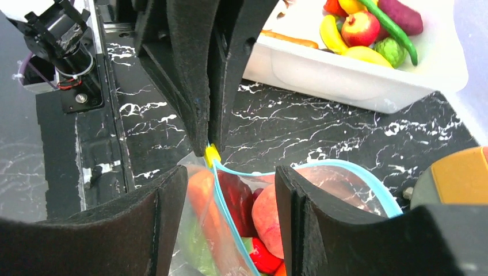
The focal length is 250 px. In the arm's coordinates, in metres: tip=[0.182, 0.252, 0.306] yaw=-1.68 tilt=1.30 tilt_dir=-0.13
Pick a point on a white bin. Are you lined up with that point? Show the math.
White bin: pixel (345, 77)
Where the gripper would land if lowered vertically: (217, 223)
Offset right in the picture ~ 0.207 m
Offset up in the picture ~ 0.227 m
Picture right, in the arm's axes = (cos(yaw), sin(yaw)) = (cos(-1.68), sin(-1.68)) = (-0.109, -0.994)
Picture up, in the arm's axes = (-sin(yaw), cos(yaw)) = (0.994, -0.109)
Move = offset right * picture right + offset up * picture up = 0.207 * (-0.109, -0.994) + 0.227 * (0.994, -0.109) = (0.203, -0.231) m
New position = tip + move = (0.182, 0.252) + (0.203, -0.231) = (0.385, 0.021) m
Distance to move = sqrt(0.203**2 + (-0.231)**2) = 0.308 m
Lined up (within 0.02 m)? 0.308 >= 0.02, so no
